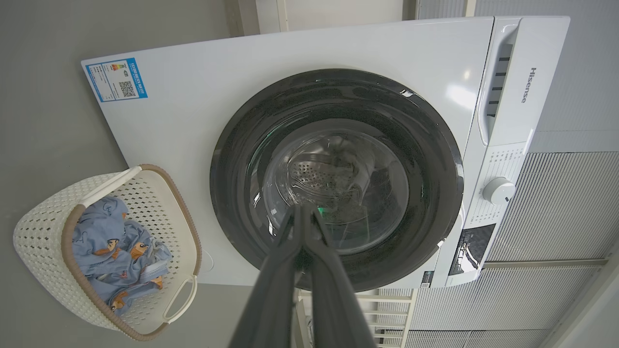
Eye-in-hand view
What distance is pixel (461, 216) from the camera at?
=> 0.477 m
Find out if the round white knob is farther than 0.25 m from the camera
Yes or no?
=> yes
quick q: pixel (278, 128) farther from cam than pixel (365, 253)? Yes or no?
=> no
